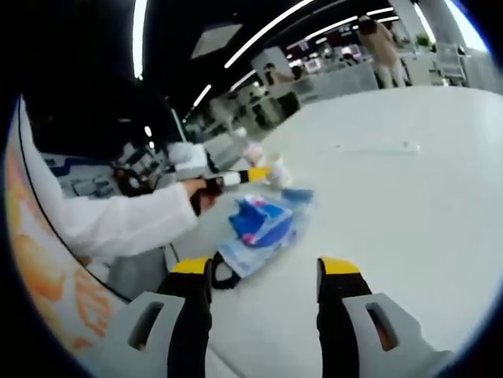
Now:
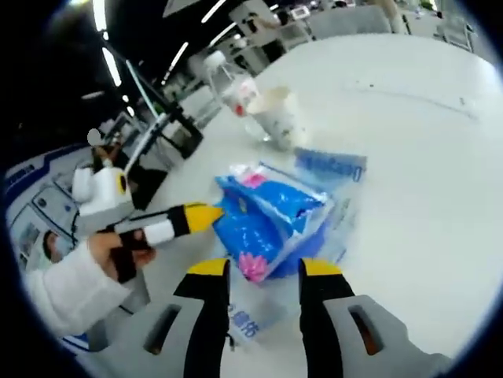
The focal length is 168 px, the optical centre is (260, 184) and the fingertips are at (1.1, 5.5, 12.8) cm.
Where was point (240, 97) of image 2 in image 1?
[253, 156]
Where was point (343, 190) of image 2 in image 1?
[299, 209]
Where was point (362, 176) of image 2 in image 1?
[310, 202]
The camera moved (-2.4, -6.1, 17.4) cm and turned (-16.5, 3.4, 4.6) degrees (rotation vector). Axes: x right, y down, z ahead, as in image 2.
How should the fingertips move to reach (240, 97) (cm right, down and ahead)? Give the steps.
In image 1: (253, 156)
Lens distortion: small
Without the rotation = (253, 156) rotated by (16.5, -3.4, -4.6) degrees = (237, 103)
Disparity in y = 103 - 97 = 6 px, too small to triangulate
Depth ~ 22.2 cm
Right of the camera ~ -2.9 cm
Down from the camera ~ -12.8 cm
Offset = (right, down, depth) - fingertips = (-2.9, -12.8, 22.2) - (1.1, 5.5, 12.8) = (-4.0, -18.3, 9.4) cm
Would the fingertips close on that exact spot? no
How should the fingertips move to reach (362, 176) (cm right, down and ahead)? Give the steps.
In image 1: (310, 202)
Lens distortion: too large to triangulate
Depth ~ 14.2 cm
Right of the camera ~ 10.0 cm
Down from the camera ~ -0.7 cm
Offset = (right, down, depth) - fingertips = (10.0, -0.7, 14.2) - (1.1, 5.5, 12.8) = (8.9, -6.2, 1.4) cm
Would the fingertips close on that exact spot? no
